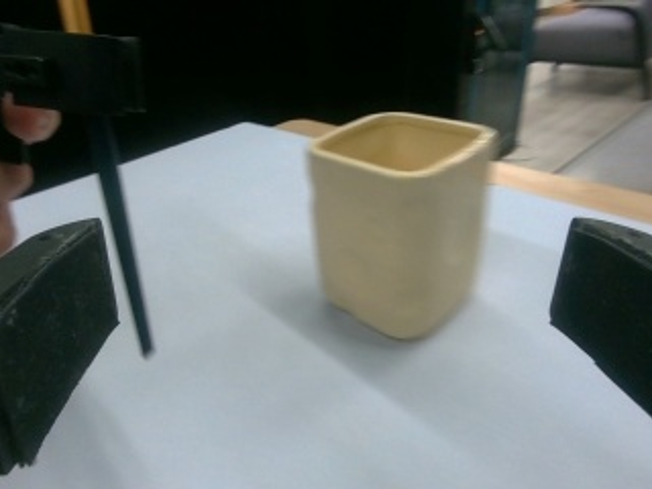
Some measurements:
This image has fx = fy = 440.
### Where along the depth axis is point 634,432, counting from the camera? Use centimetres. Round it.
about 21 cm

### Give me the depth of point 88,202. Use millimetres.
about 471 mm

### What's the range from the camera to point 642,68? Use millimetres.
about 2796 mm

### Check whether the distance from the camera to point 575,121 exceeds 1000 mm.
yes

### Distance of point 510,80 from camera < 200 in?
yes

